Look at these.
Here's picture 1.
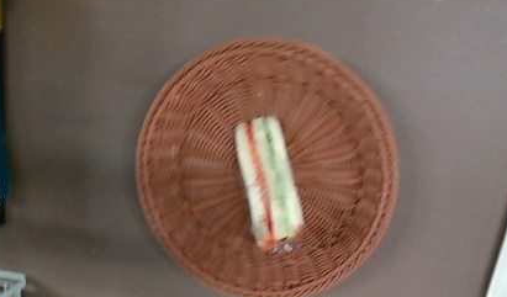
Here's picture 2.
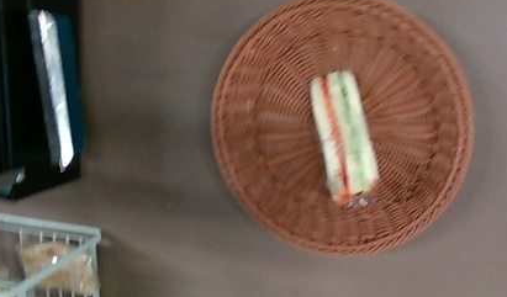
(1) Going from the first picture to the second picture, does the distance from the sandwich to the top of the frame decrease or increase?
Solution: decrease
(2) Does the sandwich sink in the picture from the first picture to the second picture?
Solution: no
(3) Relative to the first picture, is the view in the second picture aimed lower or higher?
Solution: lower
